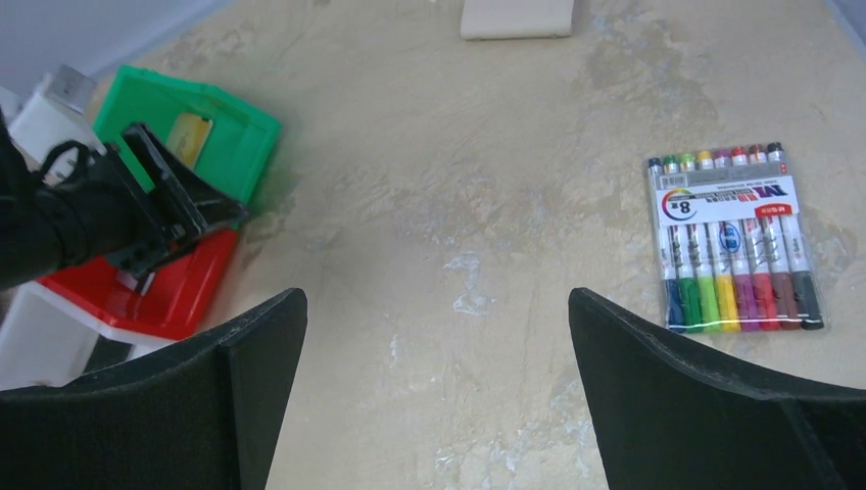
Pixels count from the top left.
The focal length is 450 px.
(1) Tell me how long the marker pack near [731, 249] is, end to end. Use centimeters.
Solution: Best guess, 14.1 cm.
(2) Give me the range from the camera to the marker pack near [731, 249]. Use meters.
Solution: Estimated at 0.326 m.
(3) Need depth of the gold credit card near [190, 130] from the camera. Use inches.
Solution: Close to 20.3 in.
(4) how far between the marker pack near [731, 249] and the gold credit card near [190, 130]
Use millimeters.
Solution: Around 562 mm, point to point.
